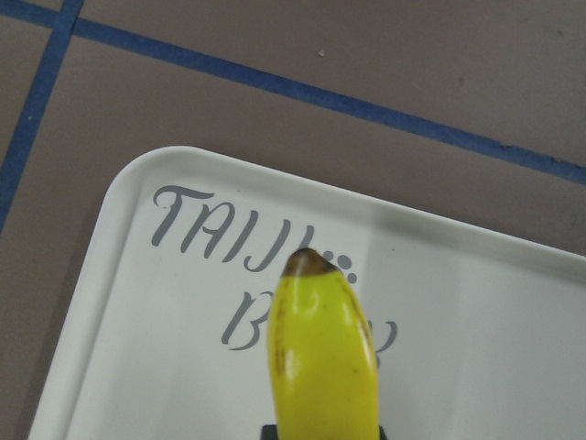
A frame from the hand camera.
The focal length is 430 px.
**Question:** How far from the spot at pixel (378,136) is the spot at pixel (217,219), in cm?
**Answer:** 9.4 centimeters.

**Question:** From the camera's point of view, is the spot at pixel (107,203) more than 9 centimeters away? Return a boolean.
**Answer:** True

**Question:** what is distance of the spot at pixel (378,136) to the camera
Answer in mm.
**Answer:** 223 millimeters.

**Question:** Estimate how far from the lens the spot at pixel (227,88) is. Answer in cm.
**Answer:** 21.7 centimeters.

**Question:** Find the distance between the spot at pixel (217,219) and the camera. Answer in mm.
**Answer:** 204 millimeters.

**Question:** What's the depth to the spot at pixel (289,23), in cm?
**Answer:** 22.6 centimeters.

